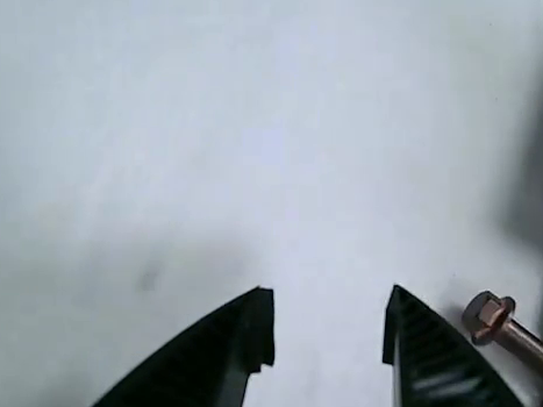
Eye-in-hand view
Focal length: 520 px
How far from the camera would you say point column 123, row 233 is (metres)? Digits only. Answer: 0.189
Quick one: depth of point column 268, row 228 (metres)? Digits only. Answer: 0.195
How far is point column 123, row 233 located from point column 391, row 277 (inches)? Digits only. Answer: 3.9
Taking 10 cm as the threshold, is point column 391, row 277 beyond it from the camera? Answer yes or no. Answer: Yes.
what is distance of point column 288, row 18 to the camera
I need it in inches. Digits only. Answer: 9.6
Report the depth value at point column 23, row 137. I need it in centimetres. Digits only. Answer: 20.2
